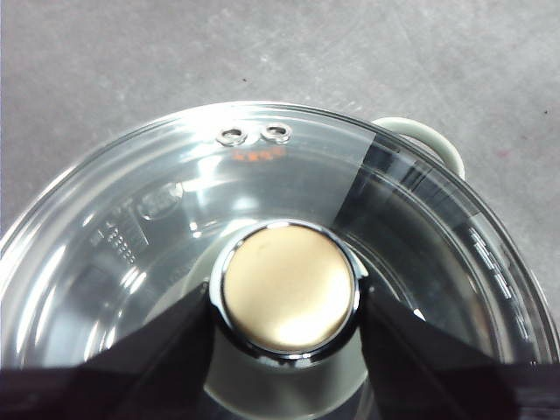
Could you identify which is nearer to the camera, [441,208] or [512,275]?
[512,275]

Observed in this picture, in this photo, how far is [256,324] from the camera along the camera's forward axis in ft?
0.348

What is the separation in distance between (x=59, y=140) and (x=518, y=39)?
539mm

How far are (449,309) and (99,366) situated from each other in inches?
7.26

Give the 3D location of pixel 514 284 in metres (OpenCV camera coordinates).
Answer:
(0.106, 0.035, 0.186)

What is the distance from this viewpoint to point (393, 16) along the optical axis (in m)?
0.502

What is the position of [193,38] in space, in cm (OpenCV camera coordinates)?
(-10.4, -19.4, 45.0)

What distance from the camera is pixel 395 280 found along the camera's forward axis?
240 millimetres

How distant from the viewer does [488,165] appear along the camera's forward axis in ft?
1.308

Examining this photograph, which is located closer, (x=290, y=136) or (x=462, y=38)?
(x=290, y=136)

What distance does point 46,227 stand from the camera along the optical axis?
0.587ft

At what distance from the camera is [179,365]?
99 millimetres

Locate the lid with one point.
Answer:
(262,219)

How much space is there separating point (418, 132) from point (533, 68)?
0.329 metres

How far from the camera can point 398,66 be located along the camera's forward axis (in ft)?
1.501

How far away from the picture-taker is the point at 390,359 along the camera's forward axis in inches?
4.05

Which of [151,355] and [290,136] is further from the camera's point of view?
[290,136]

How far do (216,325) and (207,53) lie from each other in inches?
15.46
